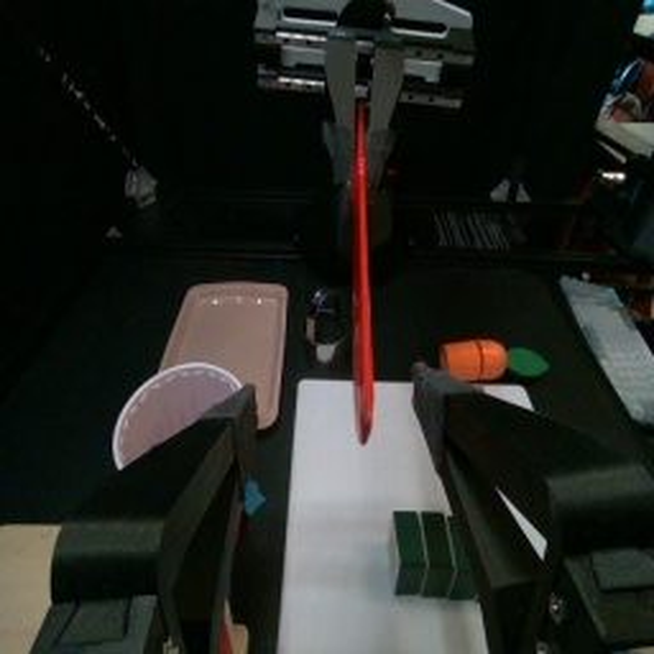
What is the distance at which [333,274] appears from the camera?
61.5 cm

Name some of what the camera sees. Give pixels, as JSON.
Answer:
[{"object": "orange toy", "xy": [481, 361]}, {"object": "pink tray", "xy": [226, 328]}, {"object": "white cutting board", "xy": [348, 550]}, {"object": "dark green sushi roll", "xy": [440, 545]}]
